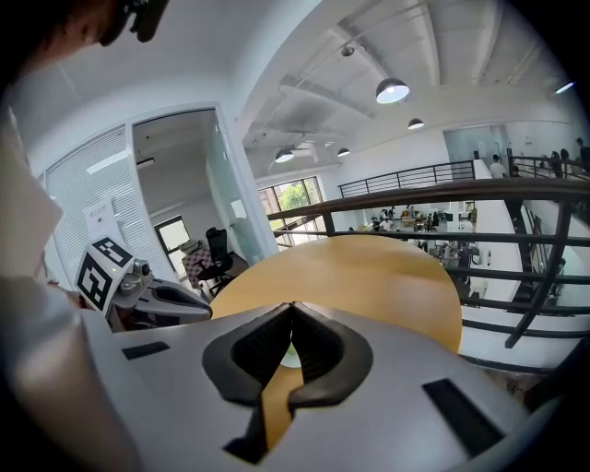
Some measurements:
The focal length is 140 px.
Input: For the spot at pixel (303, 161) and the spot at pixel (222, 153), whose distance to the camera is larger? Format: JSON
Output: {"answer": "spot at pixel (303, 161)"}
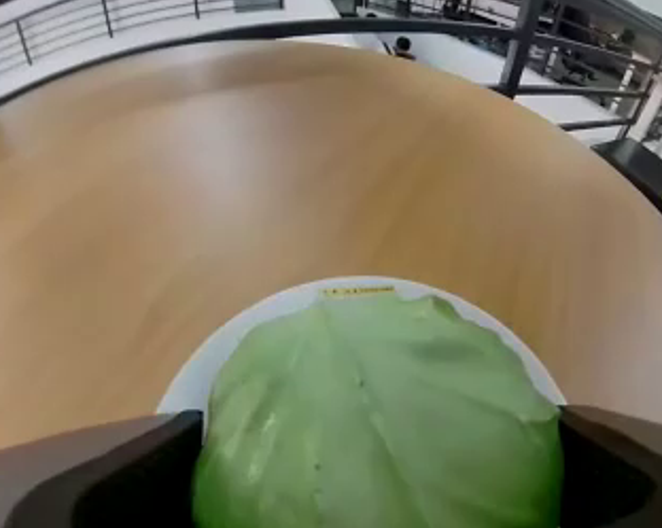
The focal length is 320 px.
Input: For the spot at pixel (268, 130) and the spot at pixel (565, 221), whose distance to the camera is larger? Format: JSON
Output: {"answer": "spot at pixel (268, 130)"}
